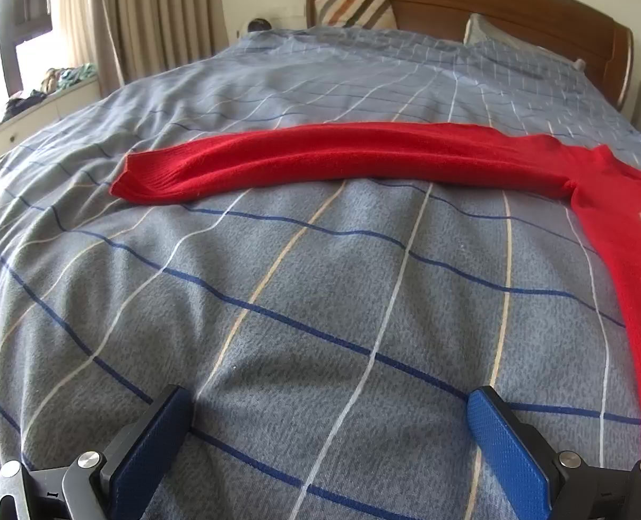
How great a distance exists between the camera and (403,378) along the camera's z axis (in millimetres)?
93

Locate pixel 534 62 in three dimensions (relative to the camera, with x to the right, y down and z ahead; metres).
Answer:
(0.883, -0.876, 0.982)

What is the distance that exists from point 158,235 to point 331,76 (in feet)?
1.296

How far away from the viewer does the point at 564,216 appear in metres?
0.166

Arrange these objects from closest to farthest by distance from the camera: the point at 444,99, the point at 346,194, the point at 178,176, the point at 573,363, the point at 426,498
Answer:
the point at 426,498
the point at 573,363
the point at 346,194
the point at 178,176
the point at 444,99

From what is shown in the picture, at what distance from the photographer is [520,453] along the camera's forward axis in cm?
5.9

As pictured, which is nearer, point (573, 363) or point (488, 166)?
point (573, 363)

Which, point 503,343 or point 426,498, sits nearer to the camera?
point 426,498

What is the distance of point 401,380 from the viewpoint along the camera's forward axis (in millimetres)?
93

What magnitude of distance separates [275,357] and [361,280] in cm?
4.4

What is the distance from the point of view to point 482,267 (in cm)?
12.7

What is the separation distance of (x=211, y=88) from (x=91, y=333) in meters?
0.409

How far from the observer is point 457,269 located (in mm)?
126

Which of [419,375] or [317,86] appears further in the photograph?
[317,86]

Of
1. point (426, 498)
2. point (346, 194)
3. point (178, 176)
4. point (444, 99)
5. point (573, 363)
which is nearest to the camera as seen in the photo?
point (426, 498)

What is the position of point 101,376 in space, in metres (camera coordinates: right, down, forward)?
(-0.075, 0.037, 0.088)

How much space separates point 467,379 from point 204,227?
132mm

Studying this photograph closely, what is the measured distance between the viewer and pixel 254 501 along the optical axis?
67 millimetres

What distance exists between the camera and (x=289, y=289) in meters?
0.120

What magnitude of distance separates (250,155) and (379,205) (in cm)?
9.2

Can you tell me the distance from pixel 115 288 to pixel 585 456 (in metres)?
0.186

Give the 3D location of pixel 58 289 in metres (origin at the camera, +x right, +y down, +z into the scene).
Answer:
(-0.118, 0.009, 0.112)

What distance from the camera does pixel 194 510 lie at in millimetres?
64
